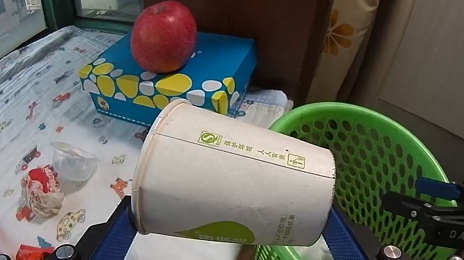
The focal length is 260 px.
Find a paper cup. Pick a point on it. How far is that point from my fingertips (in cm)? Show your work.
Where the fingertips would meet: pixel (229, 197), depth ≈ 13.1 cm
Paper cup: pixel (212, 175), depth ≈ 10.3 cm
Ahead = object depth − fingertip depth = 10.3 − 13.1 = -2.8 cm
Right of the fingertips ≈ -0.7 cm
Down from the fingertips ≈ -1.6 cm
Total distance = √(ahead² + right² + down²) = √((-2.8)² + (-0.7)² + (-1.6)²) = 3.3 cm
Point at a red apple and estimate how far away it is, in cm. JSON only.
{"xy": [163, 33], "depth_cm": 26.4}
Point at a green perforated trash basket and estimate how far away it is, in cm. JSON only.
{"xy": [378, 156], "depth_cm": 34.3}
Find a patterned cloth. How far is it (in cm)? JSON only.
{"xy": [20, 99], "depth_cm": 40.2}
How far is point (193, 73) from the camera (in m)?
0.31
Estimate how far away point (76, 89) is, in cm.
42.4
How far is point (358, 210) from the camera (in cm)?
39.7
